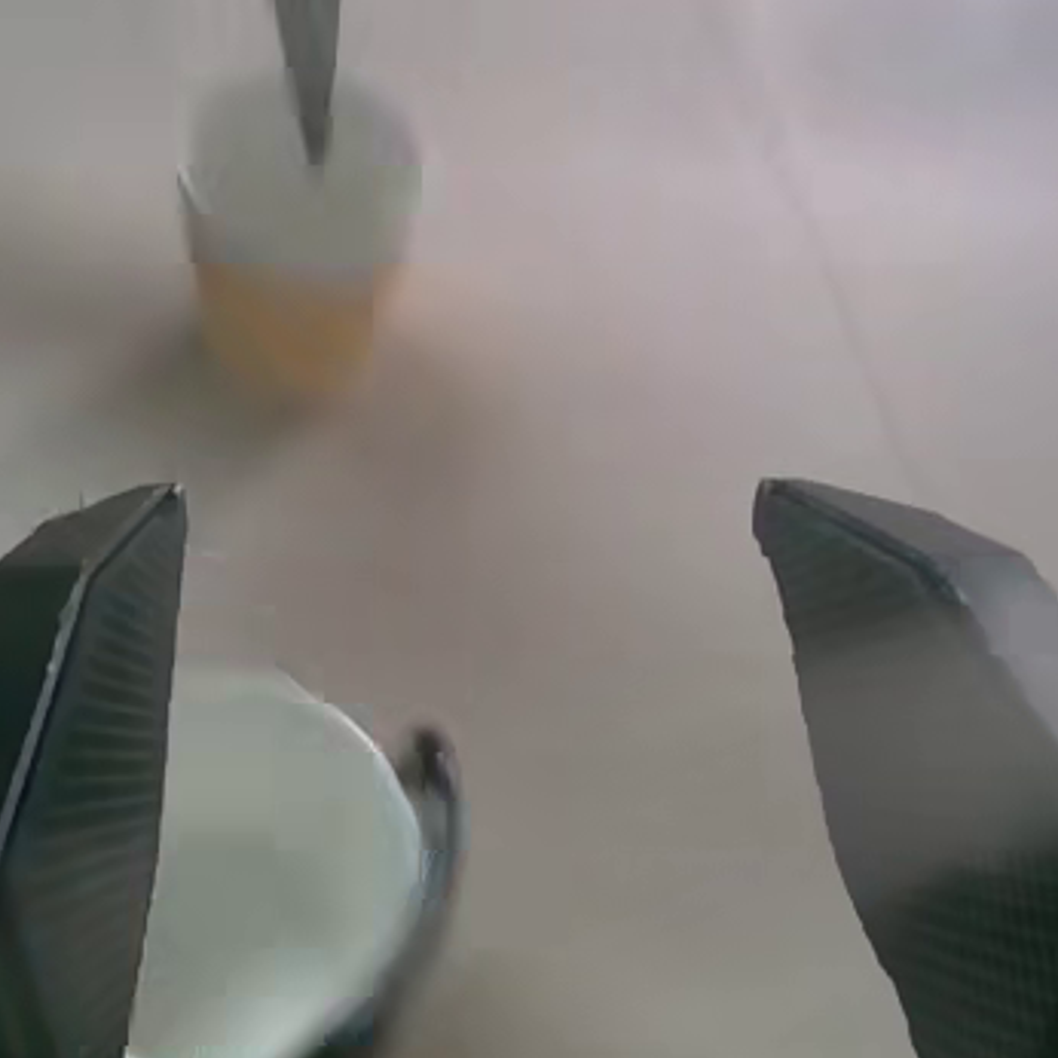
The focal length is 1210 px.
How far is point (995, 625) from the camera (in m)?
0.07
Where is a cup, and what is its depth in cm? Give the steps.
Pixel: (288, 319)
Edge pixels: (188, 240), (405, 240)
Size in the image = 405 - 188 = 217 px
Real size: about 5.9 cm
Distance = focal length * real size / size in the image = 1210 * 5.9 / 217 = 32.9 cm
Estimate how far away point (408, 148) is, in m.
0.34
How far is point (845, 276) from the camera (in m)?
0.45
